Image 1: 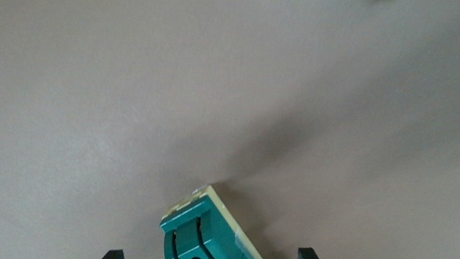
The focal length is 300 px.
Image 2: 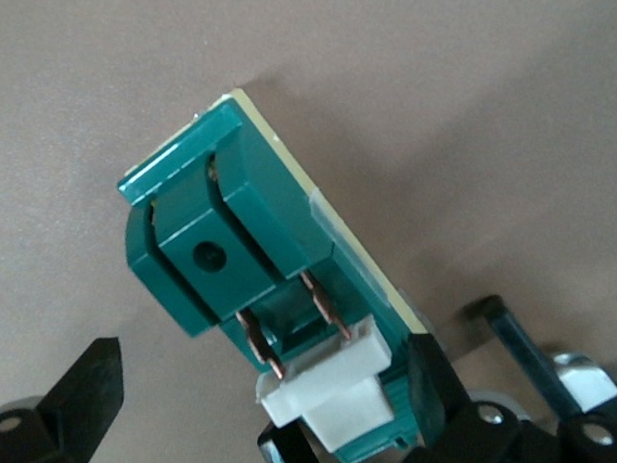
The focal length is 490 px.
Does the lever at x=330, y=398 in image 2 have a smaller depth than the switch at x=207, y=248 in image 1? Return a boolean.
True
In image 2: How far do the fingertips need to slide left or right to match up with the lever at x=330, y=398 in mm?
right 20
